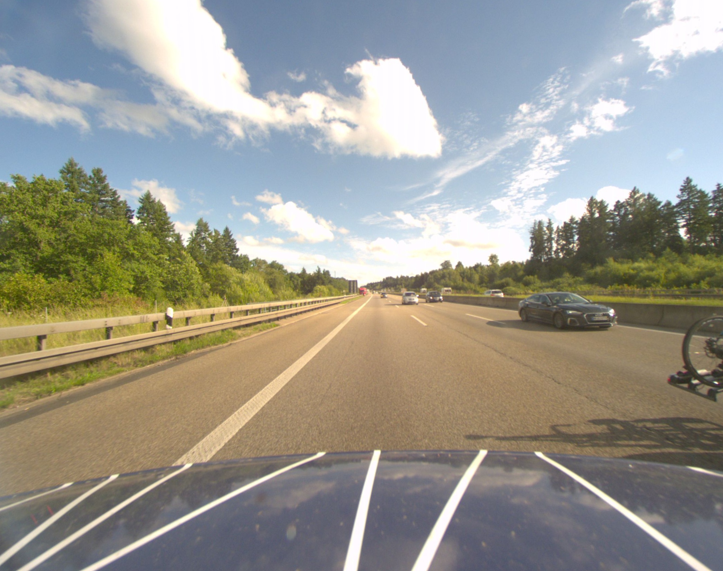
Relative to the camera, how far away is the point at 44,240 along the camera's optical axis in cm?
4178

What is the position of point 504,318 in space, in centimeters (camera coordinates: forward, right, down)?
(1643, 778, 182)

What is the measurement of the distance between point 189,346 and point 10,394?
3.99 metres

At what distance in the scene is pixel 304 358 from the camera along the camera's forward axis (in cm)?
831

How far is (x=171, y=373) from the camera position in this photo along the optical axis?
24.1ft

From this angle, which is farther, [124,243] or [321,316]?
[124,243]

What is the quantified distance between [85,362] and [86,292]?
14627 millimetres

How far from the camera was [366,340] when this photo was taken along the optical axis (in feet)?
35.8

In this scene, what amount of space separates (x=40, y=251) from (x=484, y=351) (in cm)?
5410

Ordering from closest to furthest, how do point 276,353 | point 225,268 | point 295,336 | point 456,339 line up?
point 276,353, point 456,339, point 295,336, point 225,268

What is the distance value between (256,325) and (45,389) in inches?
358

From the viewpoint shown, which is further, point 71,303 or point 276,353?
point 71,303

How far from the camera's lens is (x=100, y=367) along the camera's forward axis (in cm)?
666

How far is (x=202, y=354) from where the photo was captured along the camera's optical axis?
9218mm

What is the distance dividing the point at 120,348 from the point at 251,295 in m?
39.6

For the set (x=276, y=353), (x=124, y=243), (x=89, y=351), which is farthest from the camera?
(x=124, y=243)

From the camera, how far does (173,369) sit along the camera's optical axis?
7809 mm

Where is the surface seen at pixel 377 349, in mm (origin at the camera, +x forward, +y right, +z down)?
(9212, 509, 1906)

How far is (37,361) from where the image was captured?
5.66 metres

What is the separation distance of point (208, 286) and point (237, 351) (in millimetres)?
73069

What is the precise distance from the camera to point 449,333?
1203 centimetres

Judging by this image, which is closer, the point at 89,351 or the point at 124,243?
the point at 89,351

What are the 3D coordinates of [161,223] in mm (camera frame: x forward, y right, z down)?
(76799, -46363, -14444)
